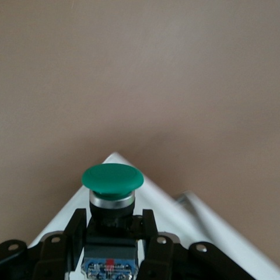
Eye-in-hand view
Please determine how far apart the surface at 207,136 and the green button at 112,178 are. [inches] Approx. 10.1 inches.
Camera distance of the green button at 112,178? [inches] Approx. 5.9 inches.
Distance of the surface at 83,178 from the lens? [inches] Approx. 5.8 inches.
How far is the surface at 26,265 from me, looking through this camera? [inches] Approx. 4.0 inches.
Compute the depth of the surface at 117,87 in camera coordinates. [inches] Approx. 13.7 inches.
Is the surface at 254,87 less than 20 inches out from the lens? Yes.
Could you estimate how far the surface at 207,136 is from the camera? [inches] Approx. 14.6 inches.
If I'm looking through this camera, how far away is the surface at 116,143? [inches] Approx. 14.3 inches.
